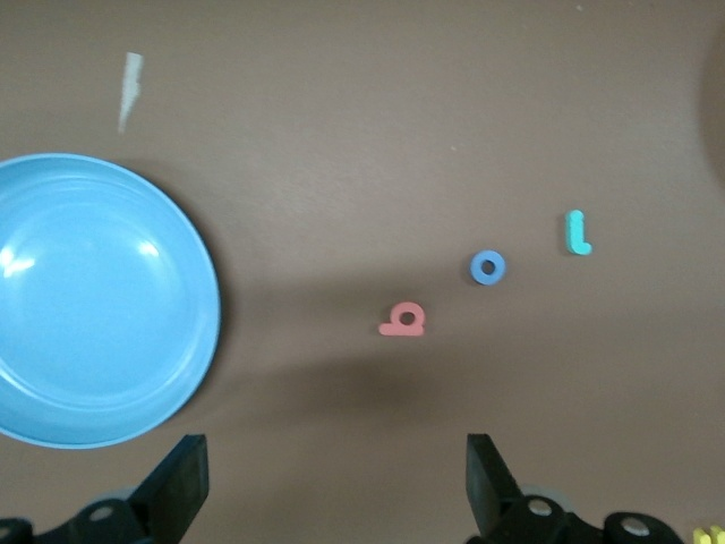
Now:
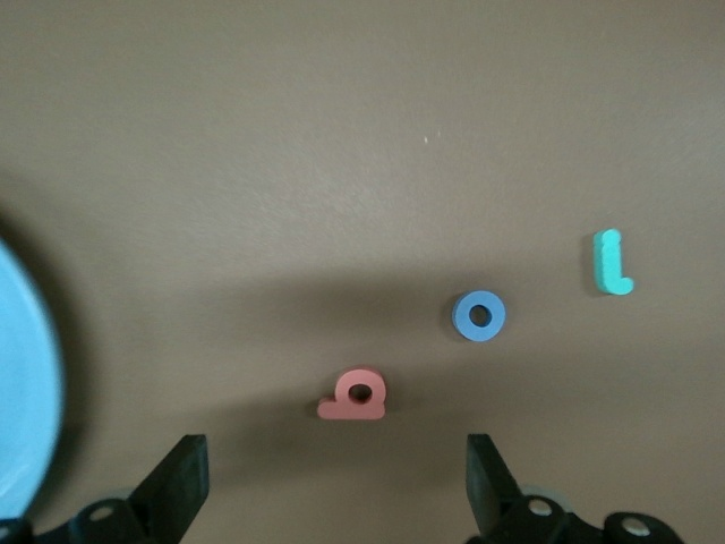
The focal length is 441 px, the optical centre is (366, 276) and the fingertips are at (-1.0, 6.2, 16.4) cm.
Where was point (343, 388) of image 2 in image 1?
[396, 314]
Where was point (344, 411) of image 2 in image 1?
[397, 330]
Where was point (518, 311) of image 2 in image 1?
[513, 265]
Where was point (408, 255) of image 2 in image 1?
[439, 226]
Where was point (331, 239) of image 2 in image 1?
[388, 215]
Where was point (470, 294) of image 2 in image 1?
[482, 252]
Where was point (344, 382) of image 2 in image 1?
[397, 310]
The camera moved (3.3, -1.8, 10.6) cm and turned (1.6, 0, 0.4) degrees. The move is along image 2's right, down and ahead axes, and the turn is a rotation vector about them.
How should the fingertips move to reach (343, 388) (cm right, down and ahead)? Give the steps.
Match in image 1: (396, 314)
Lens distortion: small
With the camera's turn undone = (396, 314) rotated by (-1.6, 0, -0.4) degrees = (396, 326)
Disparity in y = 326 − 388 = -62 px
Pixels from centre = 326 − 276 = 50 px
Depth = (focal length × move down − pixels from centre × move ahead) ÷ disparity = (441 × (-1.8) − 50 × 10.6) ÷ (-62) = (-793.8 − 530) ÷ (-62) = -1323.8 ÷ (-62) = 21.4 cm
Right of the camera = (x − centre x) × depth ÷ focal length = (343 − 366) × 21.4 ÷ 441 = -1.1 cm
Down from the camera = (y − centre y) × depth ÷ focal length = (388 − 276) × 21.4 ÷ 441 = 5.4 cm
Offset = (right, down, depth) − fingertips = (-1.1, 5.4, 21.4) − (-1.0, 6.2, 16.4) = (-0.1, -0.8, 5.0) cm
Between the fingers? no
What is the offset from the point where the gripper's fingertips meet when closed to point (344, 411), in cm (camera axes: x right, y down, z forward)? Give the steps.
Match in image 1: (397, 330)
Lens distortion: small
With the camera's turn undone = (397, 330) rotated by (-1.6, 0, -0.4) degrees = (398, 342)
Disparity in y = 342 − 411 = -69 px
Pixels from centre = 342 − 276 = 66 px
Depth = (focal length × move down − pixels from centre × move ahead) ÷ disparity = (441 × (-1.8) − 66 × 10.6) ÷ (-69) = (-793.8 − 699.6) ÷ (-69) = -1493.4 ÷ (-69) = 21.6 cm
Right of the camera = (x − centre x) × depth ÷ focal length = (344 − 366) × 21.6 ÷ 441 = -1.1 cm
Down from the camera = (y − centre y) × depth ÷ focal length = (411 − 276) × 21.6 ÷ 441 = 6.6 cm
Offset = (right, down, depth) − fingertips = (-1.1, 6.6, 21.6) − (-1.0, 6.2, 16.4) = (-0.1, 0.4, 5.2) cm
Between the fingers? no
